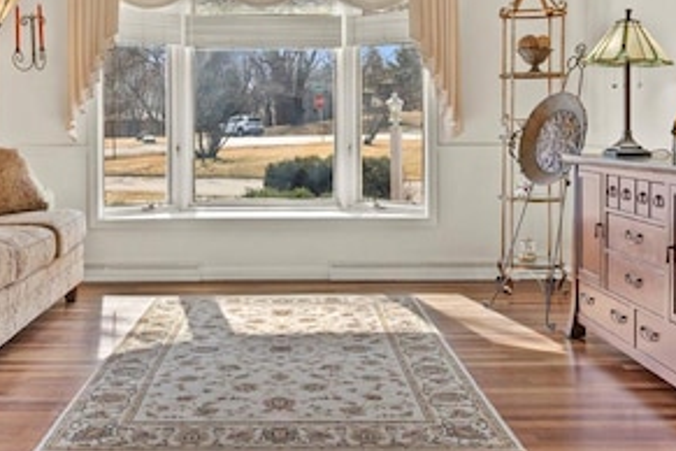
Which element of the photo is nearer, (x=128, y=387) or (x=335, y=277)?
(x=128, y=387)

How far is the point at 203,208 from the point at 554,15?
263 cm

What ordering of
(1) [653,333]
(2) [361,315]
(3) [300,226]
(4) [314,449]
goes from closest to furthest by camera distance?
1. (4) [314,449]
2. (1) [653,333]
3. (2) [361,315]
4. (3) [300,226]

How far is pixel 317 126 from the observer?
616 centimetres

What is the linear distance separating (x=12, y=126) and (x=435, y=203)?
9.36 feet

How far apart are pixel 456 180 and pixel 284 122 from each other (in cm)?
123

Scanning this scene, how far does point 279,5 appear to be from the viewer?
19.2 feet

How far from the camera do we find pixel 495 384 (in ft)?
12.3

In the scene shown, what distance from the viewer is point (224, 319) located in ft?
15.9

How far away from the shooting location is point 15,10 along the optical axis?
18.5 feet

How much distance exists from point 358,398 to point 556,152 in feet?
7.33

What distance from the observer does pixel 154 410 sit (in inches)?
132

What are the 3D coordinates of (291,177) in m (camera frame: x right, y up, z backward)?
(-0.33, 0.34, -6.20)

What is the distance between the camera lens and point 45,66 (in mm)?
5726

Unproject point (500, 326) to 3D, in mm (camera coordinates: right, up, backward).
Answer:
(840, -516, -4777)

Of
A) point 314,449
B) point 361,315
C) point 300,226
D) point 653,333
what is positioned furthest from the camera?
point 300,226

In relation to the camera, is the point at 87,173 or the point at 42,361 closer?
the point at 42,361

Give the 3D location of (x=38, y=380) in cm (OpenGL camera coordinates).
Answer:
(-126, -64, -375)

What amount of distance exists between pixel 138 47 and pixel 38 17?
692 millimetres

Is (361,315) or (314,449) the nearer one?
(314,449)

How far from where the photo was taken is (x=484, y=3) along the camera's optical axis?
5.88m

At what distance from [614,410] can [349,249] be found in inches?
109

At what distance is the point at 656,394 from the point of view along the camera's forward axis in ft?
12.0
